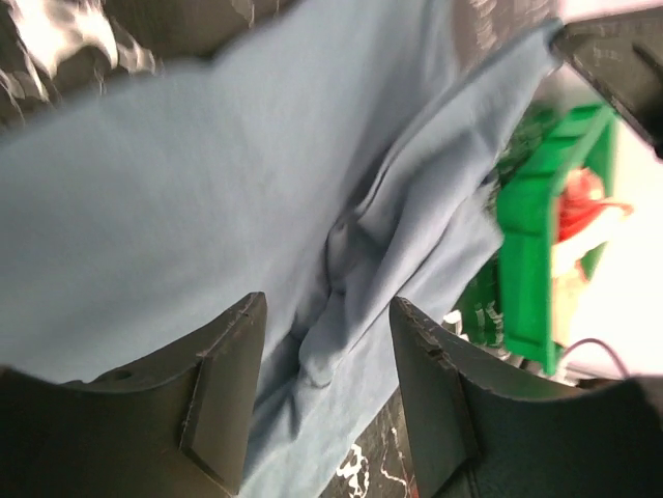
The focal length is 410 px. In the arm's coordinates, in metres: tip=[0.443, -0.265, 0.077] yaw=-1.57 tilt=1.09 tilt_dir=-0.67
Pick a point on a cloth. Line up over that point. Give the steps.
Cloth: at (176, 194)
Going straight down, the gripper lands at: (236, 286)
Offset right in the picture ≈ -0.027 m
Offset up in the picture ≈ 0.040 m
Picture right, in the arm's axes = (cos(yaw), sin(yaw)) = (cos(-1.57), sin(-1.57)) = (0.001, -1.000)
Picture up, in the arm's axes = (-sin(yaw), cos(yaw)) = (1.000, 0.001)
Move = offset right × picture right + offset up × picture up = -0.027 × (0.001, -1.000) + 0.040 × (1.000, 0.001) = (0.040, 0.027) m
New position = tip + move = (0.443, -0.265) + (0.040, 0.027) = (0.483, -0.238) m
Length of the move = √(0.040² + 0.027²) = 0.048 m
Lined up before moving (within 0.02 m)? 0.048 ≥ 0.02, so no
